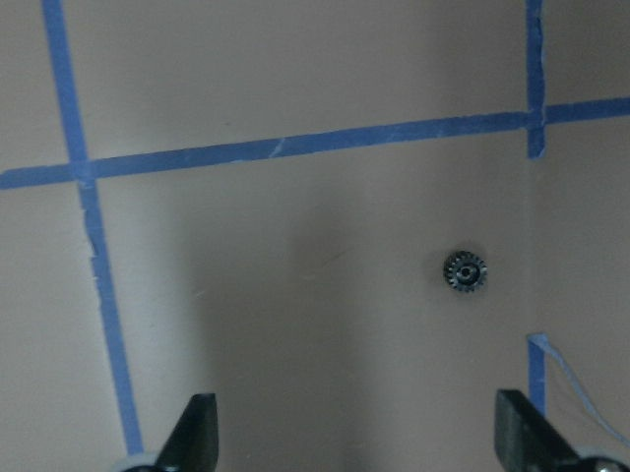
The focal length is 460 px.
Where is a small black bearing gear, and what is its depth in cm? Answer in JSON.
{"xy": [465, 267], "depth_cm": 25.6}
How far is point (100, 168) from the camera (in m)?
0.24
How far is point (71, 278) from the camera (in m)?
0.25
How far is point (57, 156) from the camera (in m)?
0.24
